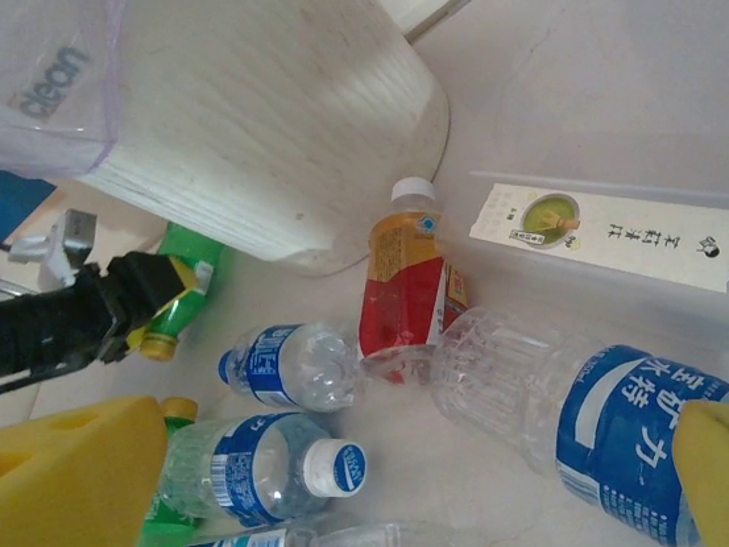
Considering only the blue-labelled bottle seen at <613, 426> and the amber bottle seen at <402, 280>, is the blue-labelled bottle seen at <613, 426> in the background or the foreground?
the foreground
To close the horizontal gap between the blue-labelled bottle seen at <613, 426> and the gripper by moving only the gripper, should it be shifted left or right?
right
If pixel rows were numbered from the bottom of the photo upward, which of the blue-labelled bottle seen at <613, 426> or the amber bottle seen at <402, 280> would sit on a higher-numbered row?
the amber bottle
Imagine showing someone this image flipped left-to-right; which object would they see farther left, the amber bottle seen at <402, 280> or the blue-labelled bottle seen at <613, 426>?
the blue-labelled bottle
